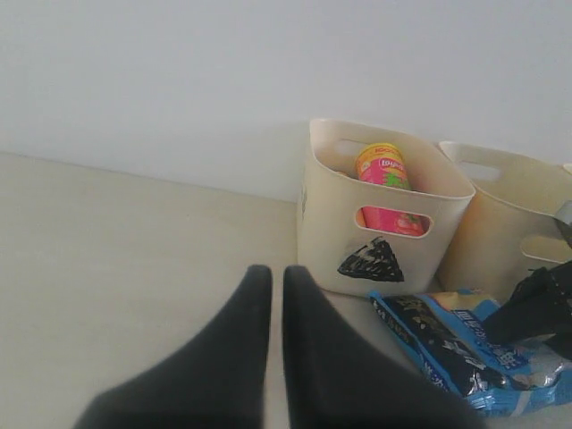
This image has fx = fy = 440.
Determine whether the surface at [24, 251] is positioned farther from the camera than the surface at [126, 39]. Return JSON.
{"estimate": false}
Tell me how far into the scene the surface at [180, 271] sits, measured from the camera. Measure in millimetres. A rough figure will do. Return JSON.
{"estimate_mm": 471}
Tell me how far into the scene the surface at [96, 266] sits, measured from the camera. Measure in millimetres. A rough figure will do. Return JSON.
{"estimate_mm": 453}
